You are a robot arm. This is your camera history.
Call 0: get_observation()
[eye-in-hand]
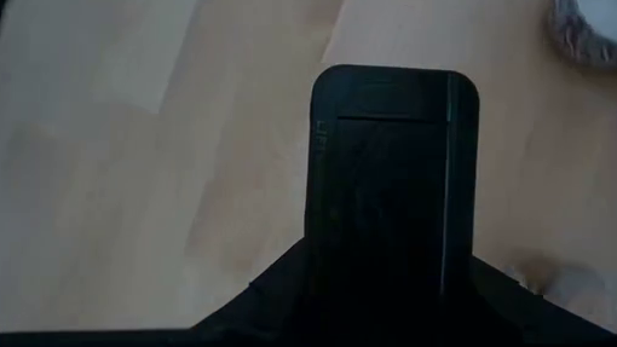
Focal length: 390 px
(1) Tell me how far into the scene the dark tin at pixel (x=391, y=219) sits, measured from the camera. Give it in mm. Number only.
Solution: 79
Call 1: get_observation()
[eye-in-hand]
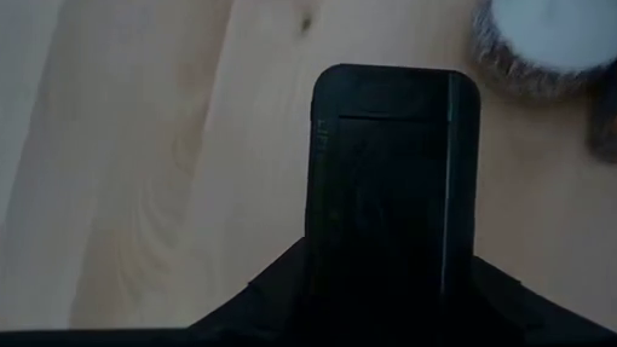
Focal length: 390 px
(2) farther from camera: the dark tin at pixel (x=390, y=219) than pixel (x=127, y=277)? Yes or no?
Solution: No.
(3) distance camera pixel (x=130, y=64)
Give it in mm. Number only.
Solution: 203
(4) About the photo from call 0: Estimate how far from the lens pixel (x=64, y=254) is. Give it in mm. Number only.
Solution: 253
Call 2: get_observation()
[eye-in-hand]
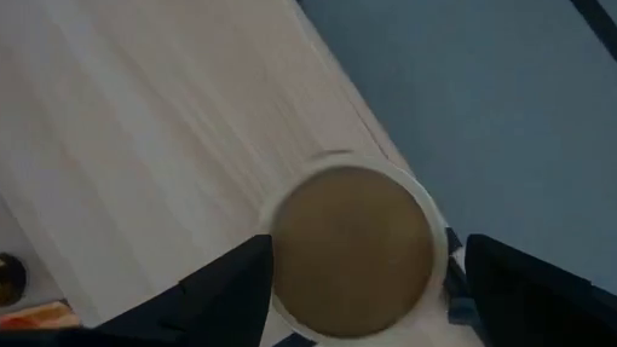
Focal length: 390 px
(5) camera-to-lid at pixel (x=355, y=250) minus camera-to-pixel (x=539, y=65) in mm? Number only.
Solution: -964
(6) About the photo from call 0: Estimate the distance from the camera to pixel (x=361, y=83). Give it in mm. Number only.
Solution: 82
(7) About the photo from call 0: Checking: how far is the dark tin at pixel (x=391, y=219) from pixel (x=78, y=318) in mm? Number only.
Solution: 248
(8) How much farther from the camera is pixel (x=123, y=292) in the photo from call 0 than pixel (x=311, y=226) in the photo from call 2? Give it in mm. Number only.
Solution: 130
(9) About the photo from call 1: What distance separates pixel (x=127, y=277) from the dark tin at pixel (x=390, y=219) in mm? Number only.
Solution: 153
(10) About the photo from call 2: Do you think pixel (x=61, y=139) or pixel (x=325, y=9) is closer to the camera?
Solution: pixel (x=61, y=139)
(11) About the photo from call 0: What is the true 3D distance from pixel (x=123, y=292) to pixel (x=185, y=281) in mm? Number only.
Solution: 40
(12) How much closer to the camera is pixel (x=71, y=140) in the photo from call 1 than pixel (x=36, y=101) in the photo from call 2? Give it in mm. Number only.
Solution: 38
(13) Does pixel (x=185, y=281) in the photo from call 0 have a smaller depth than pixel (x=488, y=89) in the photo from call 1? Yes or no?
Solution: No.
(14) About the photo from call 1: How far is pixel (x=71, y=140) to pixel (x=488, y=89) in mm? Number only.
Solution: 204
